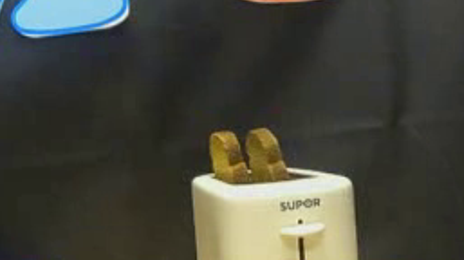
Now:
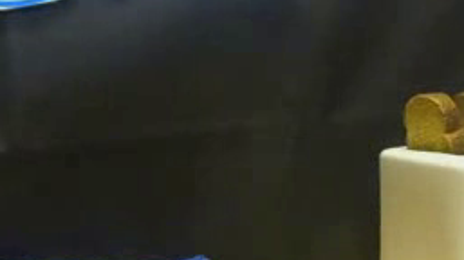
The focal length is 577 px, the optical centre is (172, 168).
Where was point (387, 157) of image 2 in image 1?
[195, 185]
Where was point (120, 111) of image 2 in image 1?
out of view
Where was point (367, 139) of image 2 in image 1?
[187, 168]
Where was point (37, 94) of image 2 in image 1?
out of view
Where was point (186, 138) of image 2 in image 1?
[39, 169]
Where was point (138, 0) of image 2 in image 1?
out of view
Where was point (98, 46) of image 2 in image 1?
out of view
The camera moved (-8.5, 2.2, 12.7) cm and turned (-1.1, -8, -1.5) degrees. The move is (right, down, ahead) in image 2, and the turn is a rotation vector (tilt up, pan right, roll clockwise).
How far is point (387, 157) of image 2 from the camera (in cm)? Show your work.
In image 1: (195, 185)
Lens distortion: too large to triangulate
Estimated depth ≈ 51.2 cm
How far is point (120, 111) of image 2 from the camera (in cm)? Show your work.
In image 1: out of view, so can't triangulate
Estimated depth ≈ 63.7 cm
